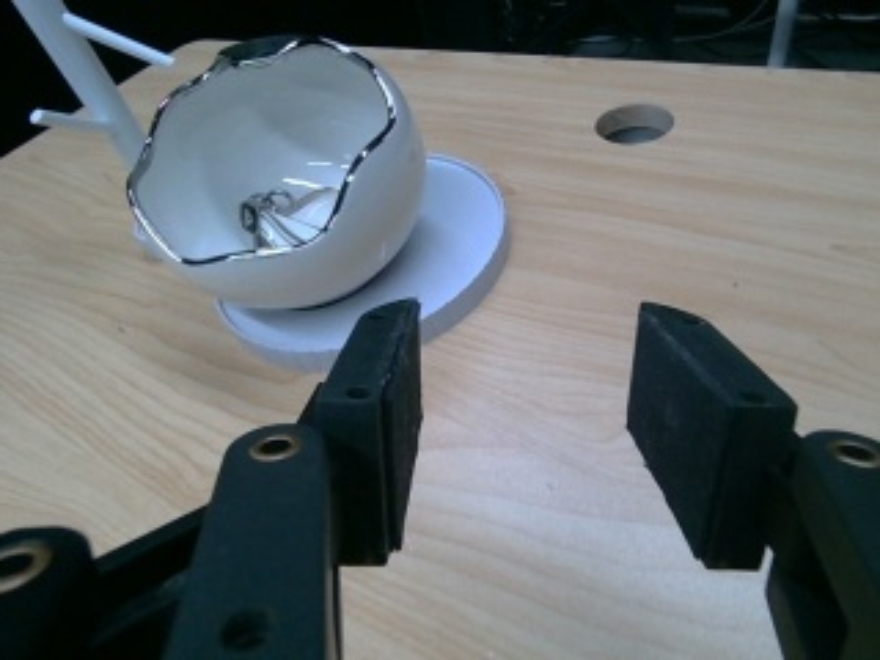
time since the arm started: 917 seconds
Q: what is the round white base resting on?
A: table
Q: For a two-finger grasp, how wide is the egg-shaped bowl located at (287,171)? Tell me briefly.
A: 14.0 centimetres or so.
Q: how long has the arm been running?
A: it's been running for 917 seconds.
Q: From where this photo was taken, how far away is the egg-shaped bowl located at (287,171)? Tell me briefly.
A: 33.0 centimetres or so.
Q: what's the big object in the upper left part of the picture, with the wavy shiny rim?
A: it's a white bowl with a silver edge.
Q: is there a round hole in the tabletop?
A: yes, there is
